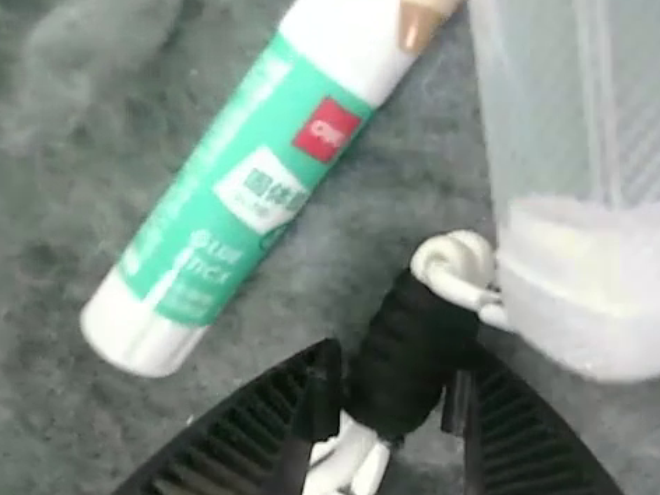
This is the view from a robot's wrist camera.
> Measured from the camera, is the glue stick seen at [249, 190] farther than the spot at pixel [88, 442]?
nope
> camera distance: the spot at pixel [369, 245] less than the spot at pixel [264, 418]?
nope
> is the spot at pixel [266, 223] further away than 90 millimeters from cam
yep
